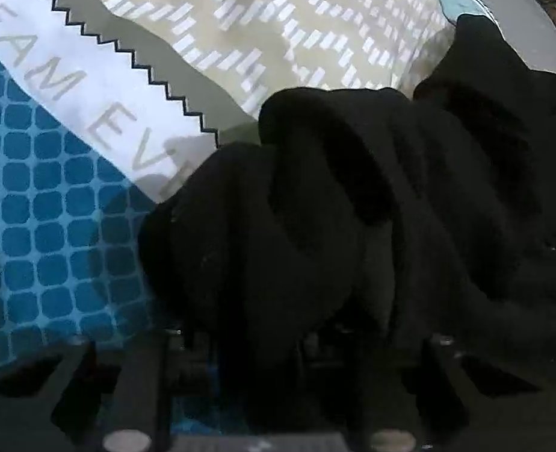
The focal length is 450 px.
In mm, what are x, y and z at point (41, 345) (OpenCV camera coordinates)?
(-76, 39, 127)

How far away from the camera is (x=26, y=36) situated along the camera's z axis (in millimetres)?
145

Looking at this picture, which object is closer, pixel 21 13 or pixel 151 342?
pixel 151 342

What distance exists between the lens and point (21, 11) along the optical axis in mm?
145

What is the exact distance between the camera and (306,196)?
5.18 inches

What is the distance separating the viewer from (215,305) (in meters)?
0.12

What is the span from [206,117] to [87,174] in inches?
2.23

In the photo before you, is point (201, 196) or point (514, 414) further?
point (201, 196)

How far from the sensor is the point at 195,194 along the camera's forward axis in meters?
0.13

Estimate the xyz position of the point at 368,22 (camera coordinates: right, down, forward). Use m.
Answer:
(0.060, -0.130, 0.267)

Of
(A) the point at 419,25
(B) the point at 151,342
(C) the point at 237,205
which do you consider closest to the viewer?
(B) the point at 151,342

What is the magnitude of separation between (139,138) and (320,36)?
0.413 feet

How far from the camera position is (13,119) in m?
0.14

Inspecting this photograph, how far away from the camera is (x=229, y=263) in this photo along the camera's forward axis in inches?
4.84

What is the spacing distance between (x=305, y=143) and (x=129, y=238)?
0.07 m

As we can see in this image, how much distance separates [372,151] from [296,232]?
1.53 inches

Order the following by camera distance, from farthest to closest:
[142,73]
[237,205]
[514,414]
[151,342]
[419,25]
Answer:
[419,25]
[142,73]
[237,205]
[151,342]
[514,414]

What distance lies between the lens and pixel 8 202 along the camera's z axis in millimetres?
130

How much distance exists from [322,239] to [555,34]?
2.132ft

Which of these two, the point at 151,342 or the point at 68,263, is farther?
the point at 68,263

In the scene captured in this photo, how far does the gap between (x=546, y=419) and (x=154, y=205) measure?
139mm

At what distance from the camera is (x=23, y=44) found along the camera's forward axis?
0.470 feet

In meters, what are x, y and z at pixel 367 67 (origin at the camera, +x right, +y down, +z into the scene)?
(0.053, -0.092, 0.249)
